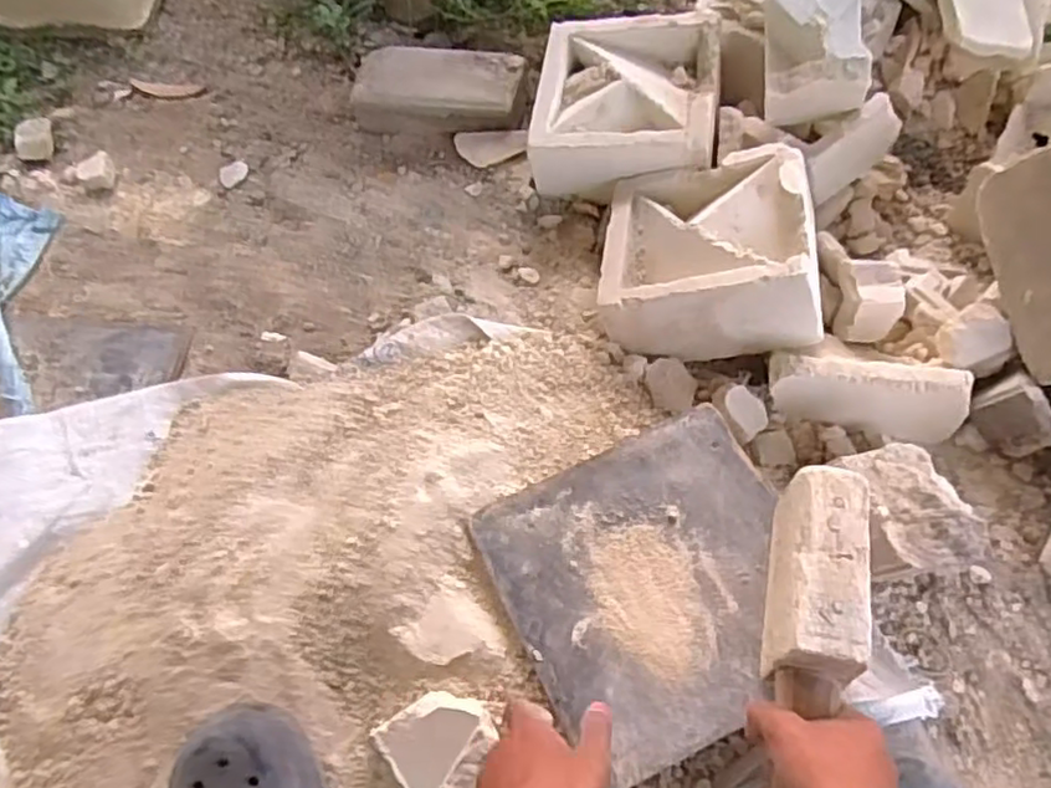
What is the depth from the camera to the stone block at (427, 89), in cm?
99.2
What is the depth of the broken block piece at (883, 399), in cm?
73.1
